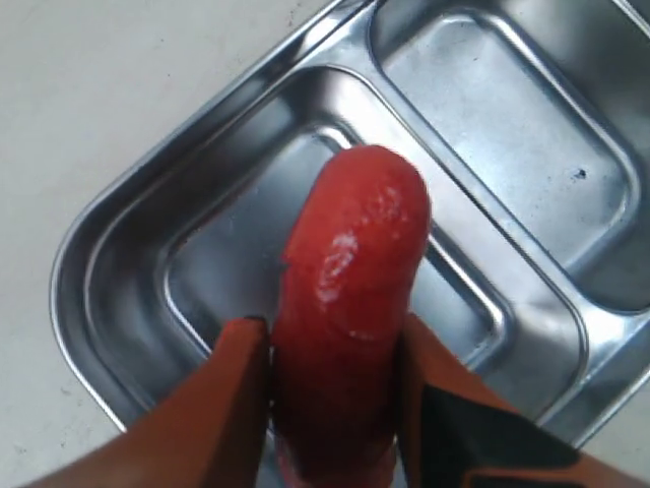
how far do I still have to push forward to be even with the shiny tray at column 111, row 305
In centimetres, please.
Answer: 4.3 cm.
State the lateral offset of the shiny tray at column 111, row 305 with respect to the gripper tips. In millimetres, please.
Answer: Left by 71 mm.
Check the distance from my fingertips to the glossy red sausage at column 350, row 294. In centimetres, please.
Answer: 3.3 cm.
